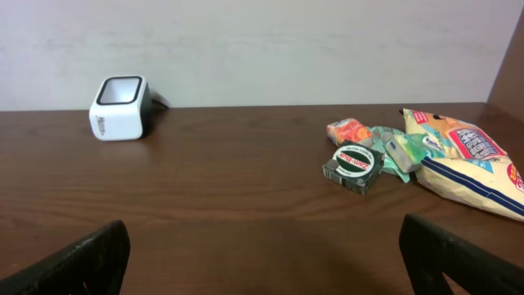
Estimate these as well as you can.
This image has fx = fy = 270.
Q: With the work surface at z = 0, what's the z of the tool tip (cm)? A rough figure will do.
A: 16 cm
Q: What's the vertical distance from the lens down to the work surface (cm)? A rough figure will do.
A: 24 cm
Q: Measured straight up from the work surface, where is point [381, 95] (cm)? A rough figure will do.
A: 2 cm
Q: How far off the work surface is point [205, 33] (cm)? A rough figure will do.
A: 16 cm
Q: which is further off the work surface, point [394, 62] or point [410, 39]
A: Point [410, 39]
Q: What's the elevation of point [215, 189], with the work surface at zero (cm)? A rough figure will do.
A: 0 cm
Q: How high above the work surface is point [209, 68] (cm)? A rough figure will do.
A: 9 cm
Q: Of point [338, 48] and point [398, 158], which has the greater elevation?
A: Point [338, 48]
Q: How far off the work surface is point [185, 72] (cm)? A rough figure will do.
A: 8 cm
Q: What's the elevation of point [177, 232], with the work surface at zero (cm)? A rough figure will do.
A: 0 cm
